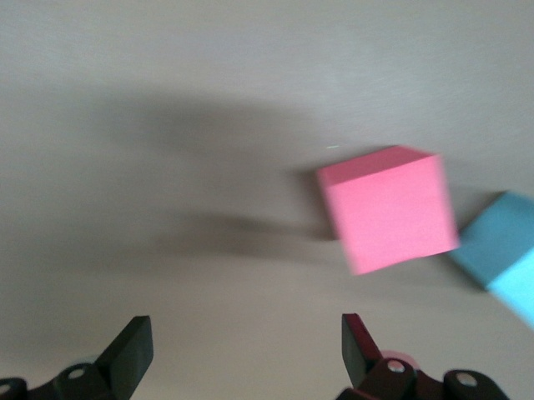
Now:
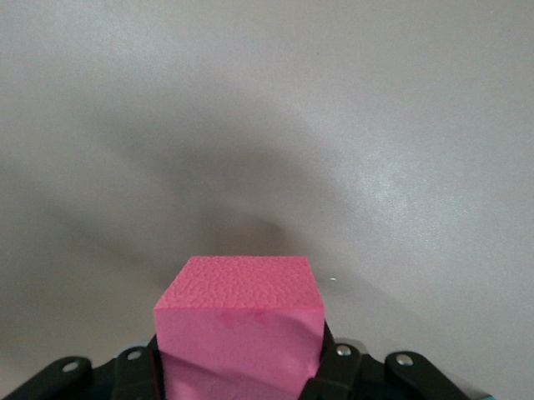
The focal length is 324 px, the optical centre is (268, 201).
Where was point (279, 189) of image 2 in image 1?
[256, 86]
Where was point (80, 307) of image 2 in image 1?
[131, 269]
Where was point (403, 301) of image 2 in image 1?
[406, 140]
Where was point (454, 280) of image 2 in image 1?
[444, 101]
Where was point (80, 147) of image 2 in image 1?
[64, 128]
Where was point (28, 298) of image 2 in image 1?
[85, 281]
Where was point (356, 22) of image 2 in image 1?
out of view
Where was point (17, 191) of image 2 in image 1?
[28, 193]
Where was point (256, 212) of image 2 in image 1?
[245, 117]
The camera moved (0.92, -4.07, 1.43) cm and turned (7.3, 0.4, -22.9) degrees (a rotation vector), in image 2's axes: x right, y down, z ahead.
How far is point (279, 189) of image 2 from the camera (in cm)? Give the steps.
Same point in image 1: (256, 86)
Lens distortion: small
With the camera's turn undone = (256, 86) rotated by (-7.3, -0.4, 22.9) degrees = (290, 133)
Disparity in y = 133 - 189 = -56 px
Pixels from centre = 133 - 201 = -68 px
Depth = (focal length × move down - pixels from centre × move ahead) / disparity = (324 × (-4.07) - (-68) × 1.43) / (-56) = (-1318.68 - (-97.24)) / (-56) = -1221.44 / (-56) = 21.8 cm
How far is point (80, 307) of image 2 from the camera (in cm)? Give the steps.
Same point in image 1: (131, 269)
Lens distortion: small
With the camera's turn undone = (131, 269) rotated by (-7.3, -0.4, 22.9) degrees = (101, 251)
Disparity in y = 251 - 307 = -56 px
Pixels from centre = 251 - 201 = 50 px
Depth = (focal length × move down - pixels from centre × move ahead) / disparity = (324 × (-4.07) - 50 × 1.43) / (-56) = (-1318.68 - 71.5) / (-56) = -1390.18 / (-56) = 24.8 cm
